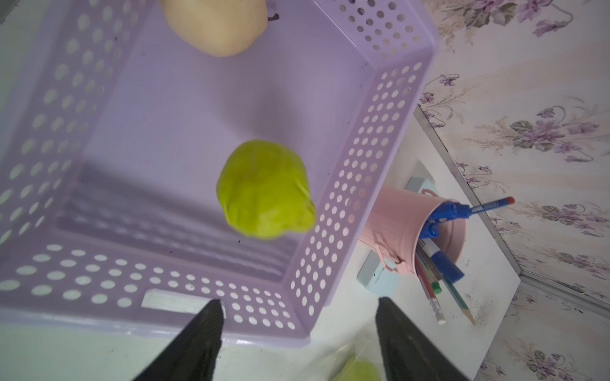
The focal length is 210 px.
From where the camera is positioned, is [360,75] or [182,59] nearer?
[182,59]

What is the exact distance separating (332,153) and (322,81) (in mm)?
85

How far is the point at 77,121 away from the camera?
0.510 feet

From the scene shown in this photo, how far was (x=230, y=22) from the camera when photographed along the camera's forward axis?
0.164 metres

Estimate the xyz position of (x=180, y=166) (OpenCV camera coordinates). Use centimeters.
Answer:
(-12.0, -2.0, 21.4)

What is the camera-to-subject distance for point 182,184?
0.218 meters

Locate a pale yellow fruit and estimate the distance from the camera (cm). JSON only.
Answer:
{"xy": [214, 22], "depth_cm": 16.1}

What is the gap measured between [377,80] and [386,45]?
0.125 feet

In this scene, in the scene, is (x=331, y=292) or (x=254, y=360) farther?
(x=254, y=360)

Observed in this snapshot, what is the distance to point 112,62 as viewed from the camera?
0.163 m

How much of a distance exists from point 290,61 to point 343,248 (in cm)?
20.3

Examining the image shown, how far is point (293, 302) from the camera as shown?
25.5cm

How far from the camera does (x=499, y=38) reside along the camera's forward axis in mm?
236

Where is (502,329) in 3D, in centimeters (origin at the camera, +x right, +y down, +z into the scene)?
(67.2, 44.2, 71.2)

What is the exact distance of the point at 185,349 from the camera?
0.067 m

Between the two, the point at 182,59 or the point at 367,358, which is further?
the point at 367,358

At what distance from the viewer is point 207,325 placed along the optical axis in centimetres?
8.1

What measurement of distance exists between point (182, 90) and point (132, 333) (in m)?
0.191
